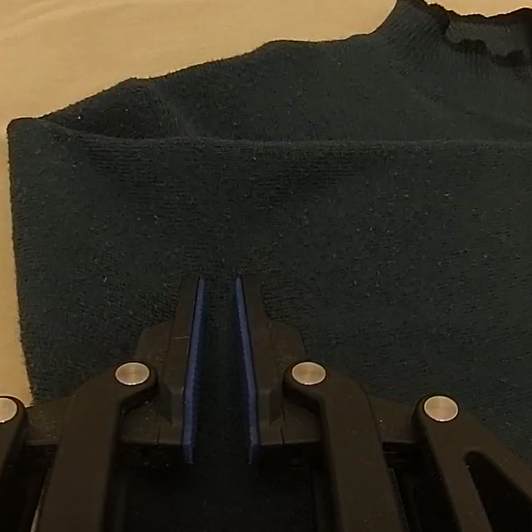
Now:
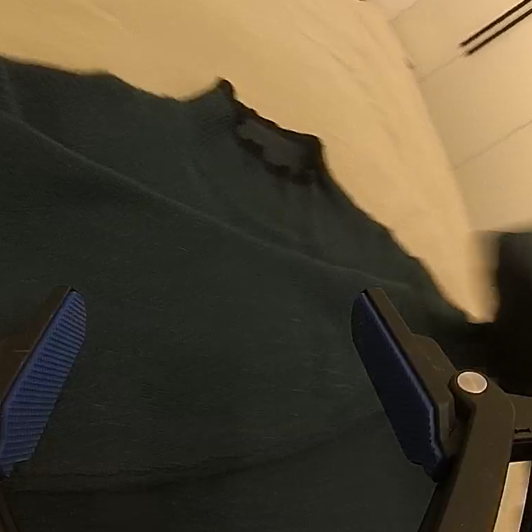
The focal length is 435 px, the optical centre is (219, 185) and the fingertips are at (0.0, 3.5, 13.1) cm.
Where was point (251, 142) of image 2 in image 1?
[467, 42]
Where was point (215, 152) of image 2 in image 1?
[435, 69]
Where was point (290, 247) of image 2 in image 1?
out of view
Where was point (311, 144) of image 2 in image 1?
[528, 19]
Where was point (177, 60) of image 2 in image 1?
[346, 0]
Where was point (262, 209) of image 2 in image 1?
[520, 112]
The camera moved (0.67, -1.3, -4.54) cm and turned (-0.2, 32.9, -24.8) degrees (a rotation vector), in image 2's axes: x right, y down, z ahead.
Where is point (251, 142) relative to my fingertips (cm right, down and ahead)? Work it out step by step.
In image 1: (467, 42)
Lens distortion: large, but it mostly cancels out here
With the camera's turn undone = (467, 42) rotated by (0.2, -32.9, 24.8) degrees = (232, 113)
Shift in y = 113 − 142 = -29 px
Pixels from centre = 113 − 185 = -72 px
Depth = (focal length × move down − pixels from centre × move ahead) ÷ shift = (435 × (-1.3) − (-72) × (-4.54)) ÷ (-29) = (-565.5 − 326.88) ÷ (-29) = -892.38 ÷ (-29) = 30.8 cm
Right of the camera = (x − centre x) × depth ÷ focal length = (251 − 219) × 30.8 ÷ 435 = 2.3 cm
Down from the camera = (y − centre y) × depth ÷ focal length = (142 − 185) × 30.8 ÷ 435 = -3.0 cm
From the fingertips = (right, down, depth) − fingertips = (2.3, -3.0, 30.8) − (0.0, 3.5, 13.1) = (2.3, -6.5, 17.7) cm
Is that point where the fingertips would close? no
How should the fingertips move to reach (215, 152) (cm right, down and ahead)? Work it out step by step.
In image 1: (435, 69)
Lens distortion: large, but it mostly cancels out here
With the camera's turn undone = (435, 69) rotated by (0.2, -32.9, 24.8) degrees = (201, 120)
Shift in y = 120 − 152 = -32 px
Pixels from centre = 120 − 185 = -65 px
Depth = (focal length × move down − pixels from centre × move ahead) ÷ shift = (435 × (-1.3) − (-65) × (-4.54)) ÷ (-32) = (-565.5 − 295.1) ÷ (-32) = -860.6 ÷ (-32) = 26.9 cm
Right of the camera = (x − centre x) × depth ÷ focal length = (215 − 219) × 26.9 ÷ 435 = -0.2 cm
Down from the camera = (y − centre y) × depth ÷ focal length = (152 − 185) × 26.9 ÷ 435 = -2.0 cm
From the fingertips = (right, down, depth) − fingertips = (-0.2, -2.0, 26.9) − (0.0, 3.5, 13.1) = (-0.2, -5.5, 13.8) cm
Is that point where the fingertips would close? no
